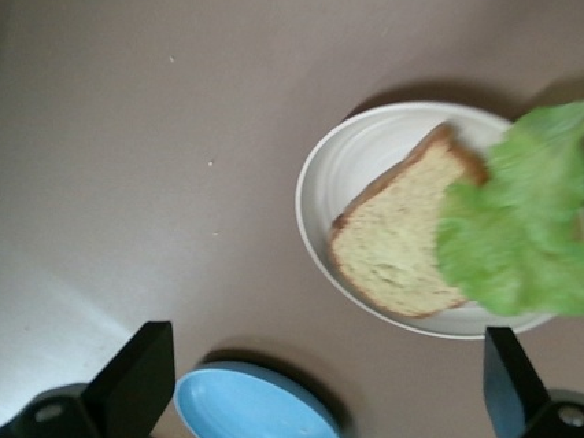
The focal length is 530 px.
Prompt: Please give the three-axis offset from the jaws to the beige plate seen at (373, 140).
Response: Right: 1.5 cm, up: 3.9 cm, forward: 19.7 cm

Prompt: Is the arm lined up on the green lettuce leaf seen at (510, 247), give or take 5 cm?
Response: No

Prompt: Would the gripper still be short of the green lettuce leaf after advancing 30 cm in the direction it points?
Response: No

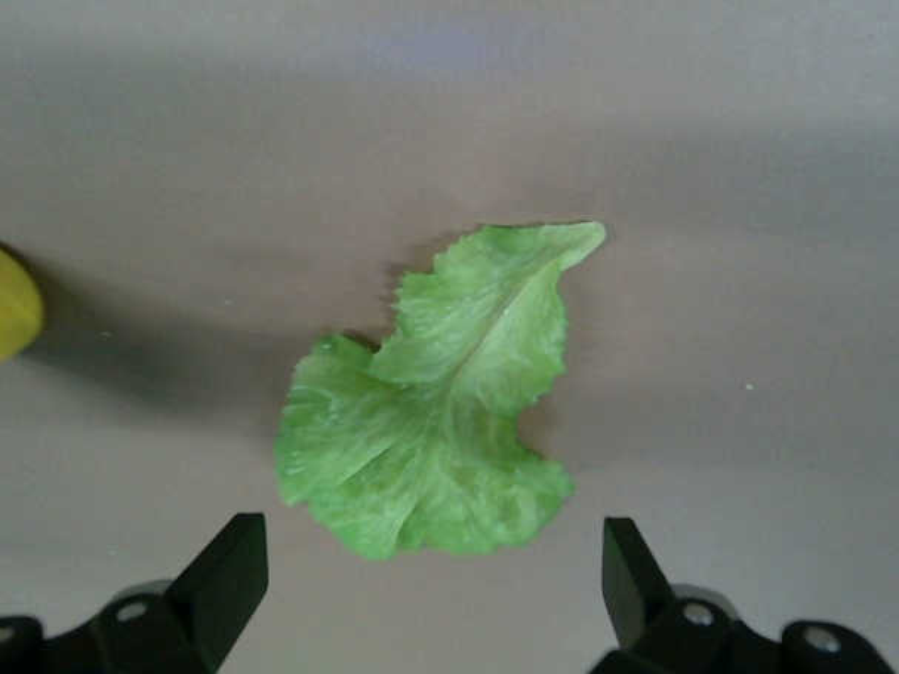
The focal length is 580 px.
Prompt: Please give the three-axis offset from the jaws to the green lettuce leaf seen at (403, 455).
Response: Left: 1.8 cm, up: 0.0 cm, forward: 6.1 cm

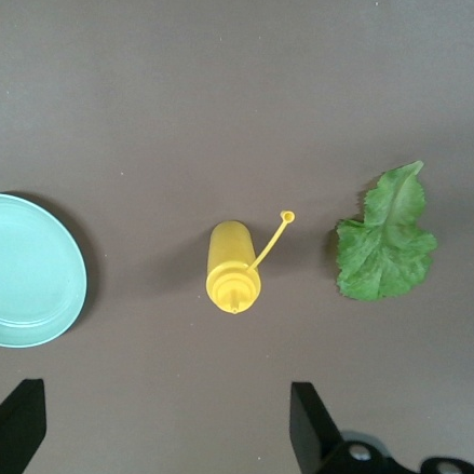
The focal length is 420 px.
Prompt: Please give the three-axis offset from the jaws to the yellow squeeze bottle.
Response: Right: 4.2 cm, up: 0.0 cm, forward: 19.1 cm

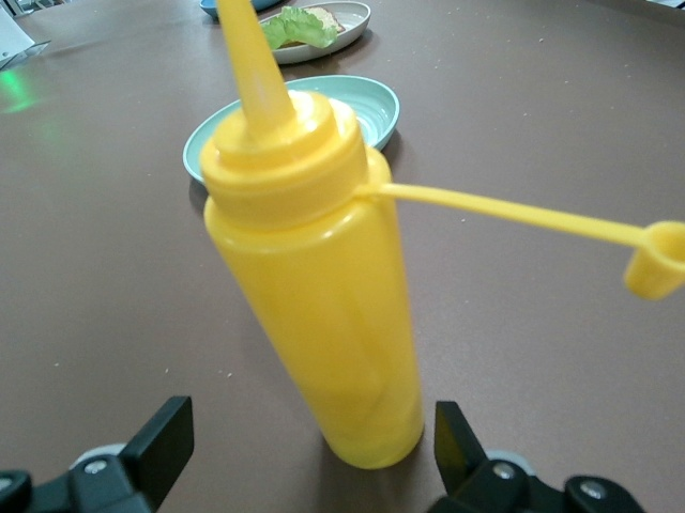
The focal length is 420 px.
Prompt: Please give the three-axis offset from the jaws to the mint-green plate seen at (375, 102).
Response: Right: 4.2 cm, up: 18.1 cm, forward: 25.3 cm

